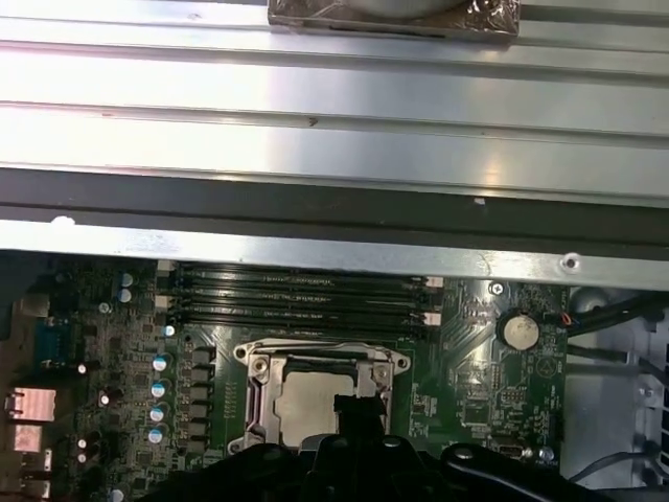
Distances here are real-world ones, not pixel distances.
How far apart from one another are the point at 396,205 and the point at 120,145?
245 millimetres

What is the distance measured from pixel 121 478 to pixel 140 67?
0.852ft

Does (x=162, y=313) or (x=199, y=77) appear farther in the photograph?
(x=199, y=77)

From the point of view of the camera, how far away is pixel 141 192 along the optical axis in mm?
94

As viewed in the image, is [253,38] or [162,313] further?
[253,38]

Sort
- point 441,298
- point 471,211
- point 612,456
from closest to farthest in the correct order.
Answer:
point 471,211
point 441,298
point 612,456

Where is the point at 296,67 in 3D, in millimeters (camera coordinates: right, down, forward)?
(-25, -125, 272)

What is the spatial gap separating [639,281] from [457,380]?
6.47 inches

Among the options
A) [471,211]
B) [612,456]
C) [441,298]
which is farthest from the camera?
[612,456]

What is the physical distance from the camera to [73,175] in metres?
0.094

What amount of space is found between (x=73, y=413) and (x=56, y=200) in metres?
0.203

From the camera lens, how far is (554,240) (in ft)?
0.306

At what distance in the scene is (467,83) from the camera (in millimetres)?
271

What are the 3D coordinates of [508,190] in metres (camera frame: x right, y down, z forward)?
(0.114, -0.043, 0.269)

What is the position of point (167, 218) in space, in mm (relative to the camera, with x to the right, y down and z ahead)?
(-38, -9, 94)

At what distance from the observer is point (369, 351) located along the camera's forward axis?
0.241 m

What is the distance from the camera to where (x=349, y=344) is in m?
0.242

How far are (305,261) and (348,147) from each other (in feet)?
0.631

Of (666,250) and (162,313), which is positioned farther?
(162,313)

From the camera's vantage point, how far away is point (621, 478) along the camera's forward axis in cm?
25.7

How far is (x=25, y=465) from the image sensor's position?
229mm

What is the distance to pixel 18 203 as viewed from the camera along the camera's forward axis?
0.309ft

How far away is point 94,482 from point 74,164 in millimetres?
199
